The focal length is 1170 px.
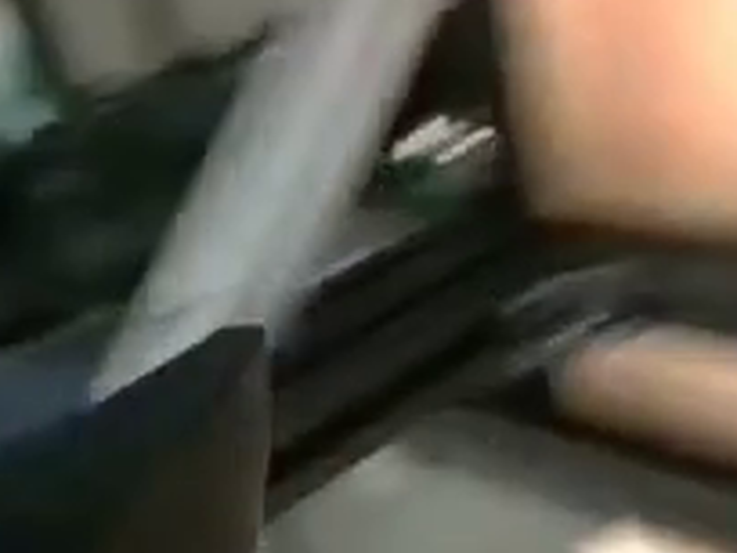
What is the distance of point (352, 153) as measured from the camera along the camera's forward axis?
0.247m

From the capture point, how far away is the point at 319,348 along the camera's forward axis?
0.257 m

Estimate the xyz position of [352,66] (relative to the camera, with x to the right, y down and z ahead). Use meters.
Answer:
(-0.003, -0.044, 0.246)

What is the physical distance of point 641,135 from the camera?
10.03 inches

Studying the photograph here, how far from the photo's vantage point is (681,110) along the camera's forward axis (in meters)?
0.245

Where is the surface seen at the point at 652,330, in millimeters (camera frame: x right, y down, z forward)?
(65, 12, 267)

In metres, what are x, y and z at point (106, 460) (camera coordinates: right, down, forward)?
(-0.017, 0.012, 0.079)

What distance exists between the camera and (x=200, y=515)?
87mm

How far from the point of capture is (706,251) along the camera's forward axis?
253 millimetres

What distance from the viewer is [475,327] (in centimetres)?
25.4

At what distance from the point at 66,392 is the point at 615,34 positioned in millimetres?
141

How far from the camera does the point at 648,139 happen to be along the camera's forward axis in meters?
0.254

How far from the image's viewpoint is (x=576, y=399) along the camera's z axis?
297mm
